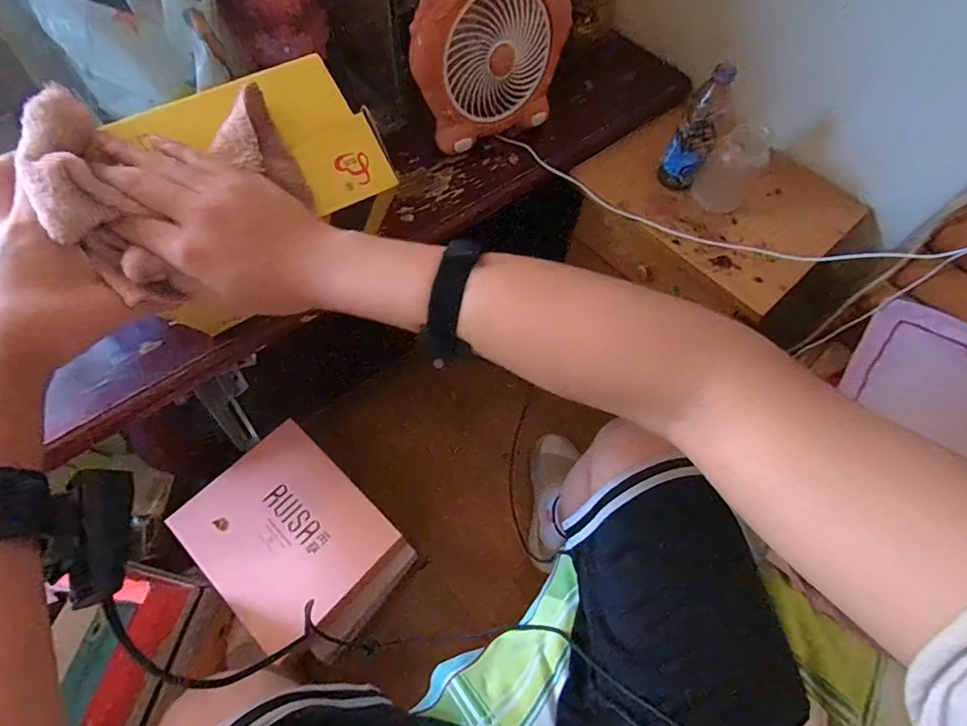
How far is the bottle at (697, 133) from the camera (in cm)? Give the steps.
Endpoints: (734, 64), (667, 188)
Real span ≈ 22.3 cm
Span in the image = sqrt((734 - 667)^2 + (188 - 64)^2) = 141 px
Focal length ≈ 480 px
Distance = focal length * real span / span in the image = 480 * 22.3 / 141 = 75.9 cm
